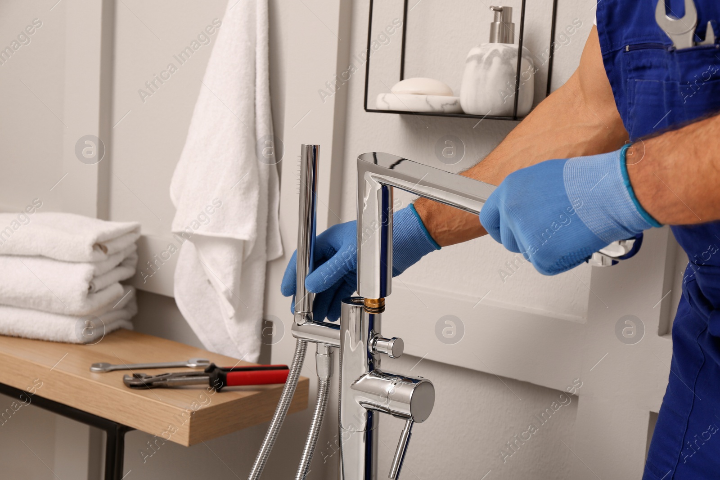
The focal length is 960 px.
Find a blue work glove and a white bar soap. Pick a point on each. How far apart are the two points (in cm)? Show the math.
Blue work glove: at (565, 210), depth ~ 96.1 cm
White bar soap: at (422, 87), depth ~ 134.8 cm
Offset across the image ~ 21.9 cm
Depth offset = 134.8 - 96.1 = 38.7 cm
Distance = sqrt(offset across the image**2 + depth offset**2) = sqrt(21.9**2 + 38.7**2) = 44.5 cm
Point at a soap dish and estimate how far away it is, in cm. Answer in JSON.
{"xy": [418, 103], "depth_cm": 133.8}
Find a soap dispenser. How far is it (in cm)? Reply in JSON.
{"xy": [497, 73], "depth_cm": 129.6}
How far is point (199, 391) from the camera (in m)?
1.423
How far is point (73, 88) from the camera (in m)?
1.838
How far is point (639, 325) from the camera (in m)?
1.299
